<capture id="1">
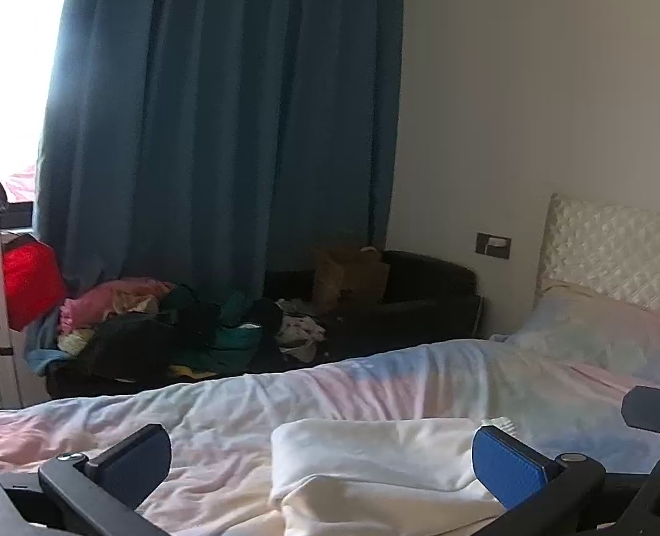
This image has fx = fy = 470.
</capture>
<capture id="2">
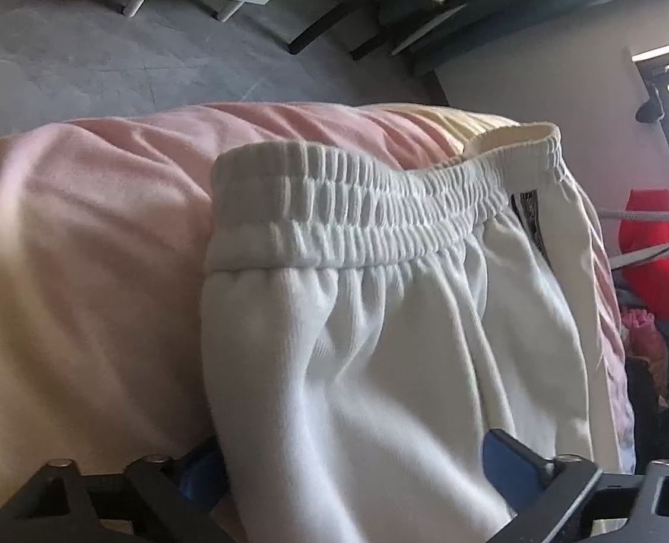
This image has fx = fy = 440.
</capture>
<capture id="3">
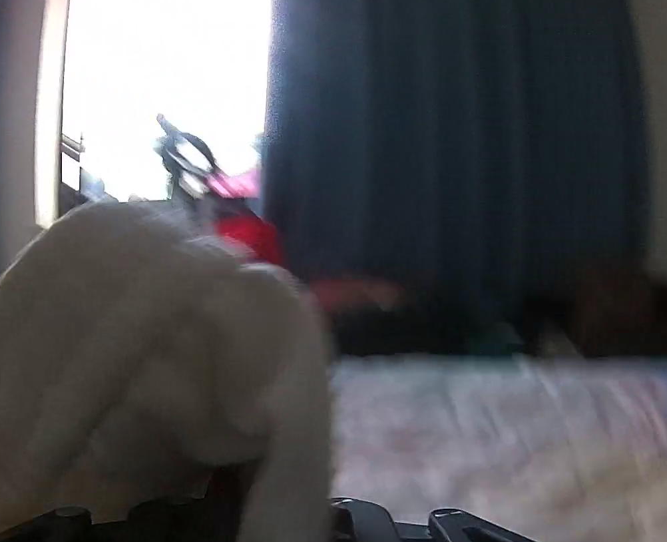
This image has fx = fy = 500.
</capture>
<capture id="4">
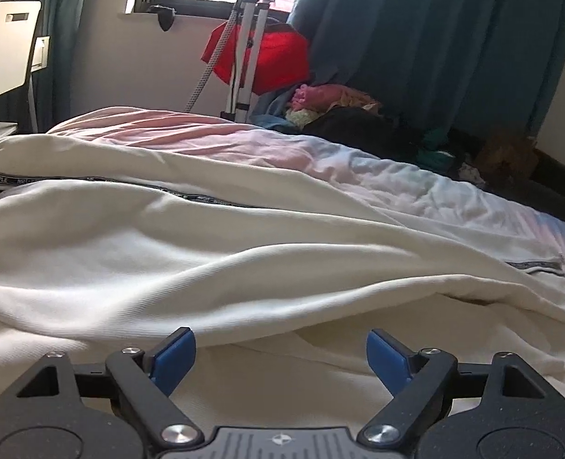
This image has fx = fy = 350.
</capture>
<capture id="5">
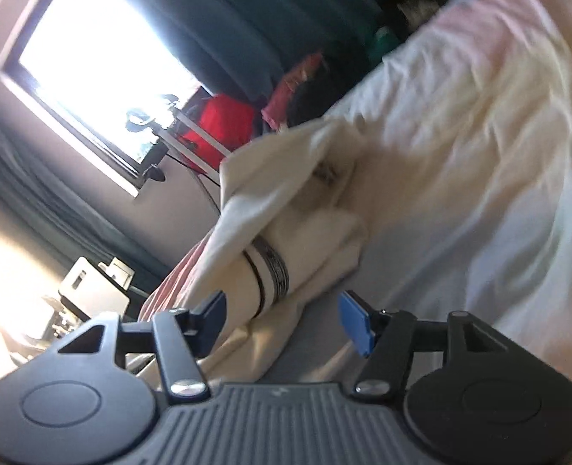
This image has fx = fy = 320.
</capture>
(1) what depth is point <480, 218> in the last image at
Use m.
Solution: 0.22
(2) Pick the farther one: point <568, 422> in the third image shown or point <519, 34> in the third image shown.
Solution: point <519, 34> in the third image shown
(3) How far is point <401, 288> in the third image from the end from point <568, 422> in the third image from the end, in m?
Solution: 1.07
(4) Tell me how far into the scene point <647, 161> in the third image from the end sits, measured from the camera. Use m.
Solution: 1.82
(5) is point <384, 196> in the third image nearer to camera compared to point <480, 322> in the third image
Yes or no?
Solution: no
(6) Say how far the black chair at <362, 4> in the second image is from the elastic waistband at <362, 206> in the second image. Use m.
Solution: 1.23
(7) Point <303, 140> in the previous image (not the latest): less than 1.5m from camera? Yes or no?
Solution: yes
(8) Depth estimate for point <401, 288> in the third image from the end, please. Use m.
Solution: 1.56
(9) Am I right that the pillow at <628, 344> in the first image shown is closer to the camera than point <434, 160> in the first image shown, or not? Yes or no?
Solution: yes
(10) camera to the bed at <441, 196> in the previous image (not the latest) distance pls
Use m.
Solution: 0.63
